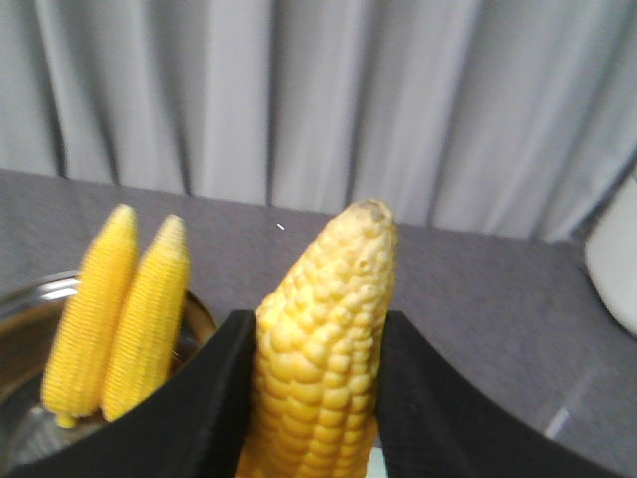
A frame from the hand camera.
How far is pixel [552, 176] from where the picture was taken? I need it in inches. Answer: About 27.2 inches.
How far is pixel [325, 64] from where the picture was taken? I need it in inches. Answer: About 24.2 inches.
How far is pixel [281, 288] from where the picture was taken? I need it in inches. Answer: About 4.4 inches.
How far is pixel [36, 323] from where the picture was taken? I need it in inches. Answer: About 17.2 inches.
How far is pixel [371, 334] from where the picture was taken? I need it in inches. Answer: About 3.9 inches.
